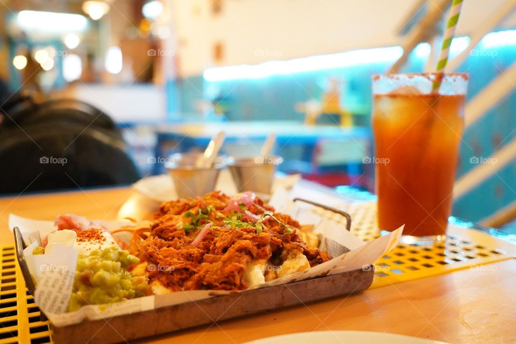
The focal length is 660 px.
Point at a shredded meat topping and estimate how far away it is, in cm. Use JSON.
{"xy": [216, 243], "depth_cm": 46.4}
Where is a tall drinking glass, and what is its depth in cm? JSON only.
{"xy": [416, 150], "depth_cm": 58.6}
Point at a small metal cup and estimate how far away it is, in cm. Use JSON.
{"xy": [192, 175], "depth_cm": 68.1}
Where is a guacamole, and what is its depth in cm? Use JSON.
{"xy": [106, 278], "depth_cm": 41.4}
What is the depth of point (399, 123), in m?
0.59
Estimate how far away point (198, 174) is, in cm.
68.2
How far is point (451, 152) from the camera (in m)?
0.59
